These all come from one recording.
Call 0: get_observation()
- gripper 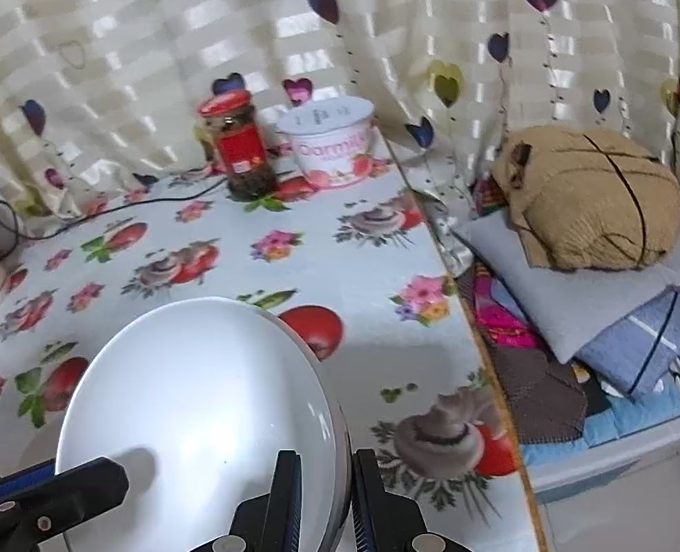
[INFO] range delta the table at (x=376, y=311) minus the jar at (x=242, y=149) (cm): -14.3
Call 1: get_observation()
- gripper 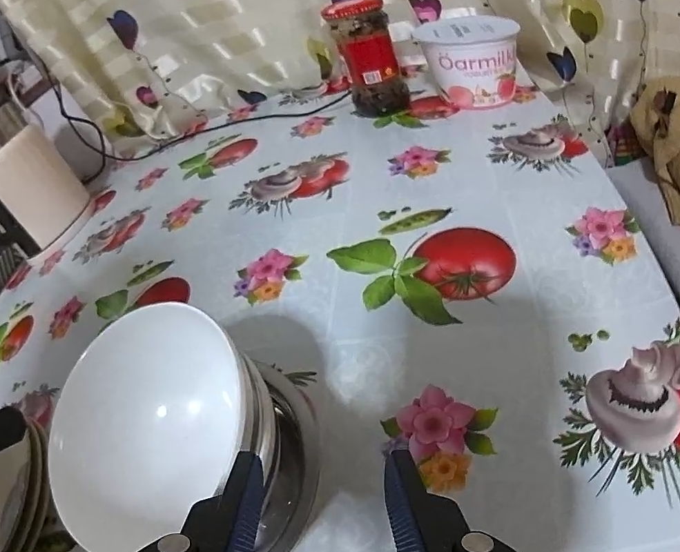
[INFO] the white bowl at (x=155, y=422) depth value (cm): 18.2
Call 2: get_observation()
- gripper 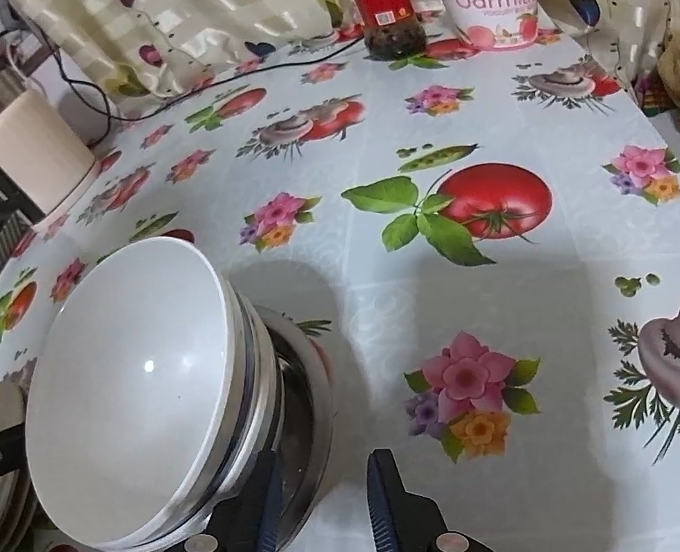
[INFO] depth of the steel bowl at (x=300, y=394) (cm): 15.8
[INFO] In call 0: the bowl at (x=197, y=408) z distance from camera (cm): 15.3
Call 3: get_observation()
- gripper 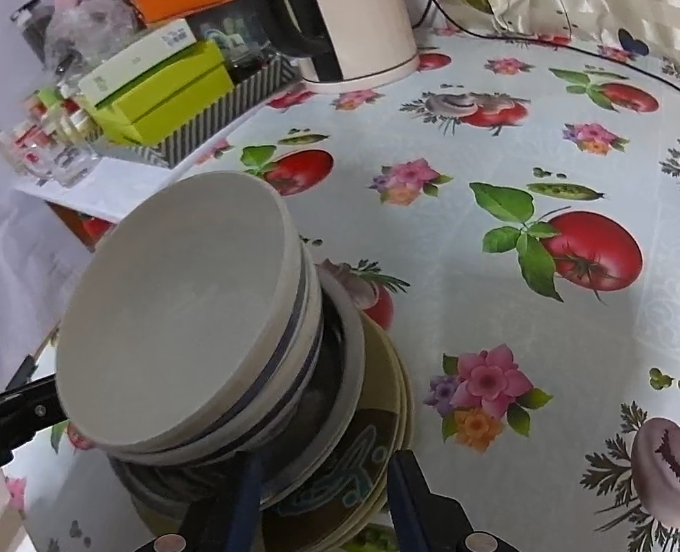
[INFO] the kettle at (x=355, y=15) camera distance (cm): 38.8
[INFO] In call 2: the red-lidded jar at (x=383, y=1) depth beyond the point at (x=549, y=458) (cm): 21.6
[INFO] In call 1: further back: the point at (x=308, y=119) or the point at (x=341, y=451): point at (x=308, y=119)
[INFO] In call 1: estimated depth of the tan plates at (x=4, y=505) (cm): 20.8
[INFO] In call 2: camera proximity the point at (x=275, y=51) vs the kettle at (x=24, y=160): kettle at (x=24, y=160)
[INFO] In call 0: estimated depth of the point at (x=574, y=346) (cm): 49.1
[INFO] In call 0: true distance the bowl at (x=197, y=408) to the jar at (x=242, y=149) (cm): 39.0
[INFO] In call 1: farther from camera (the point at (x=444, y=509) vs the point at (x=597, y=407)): point at (x=597, y=407)
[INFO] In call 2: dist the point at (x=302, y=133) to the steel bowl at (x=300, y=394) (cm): 26.1
